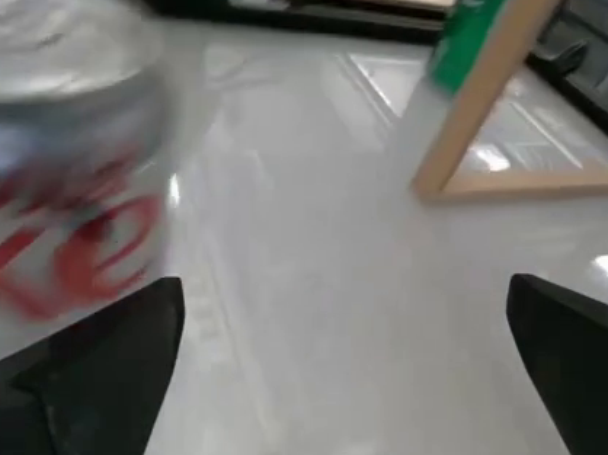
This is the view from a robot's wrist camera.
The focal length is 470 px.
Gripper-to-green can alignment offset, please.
0.125 m to the right; 0.085 m up

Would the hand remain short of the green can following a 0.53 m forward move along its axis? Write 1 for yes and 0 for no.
0

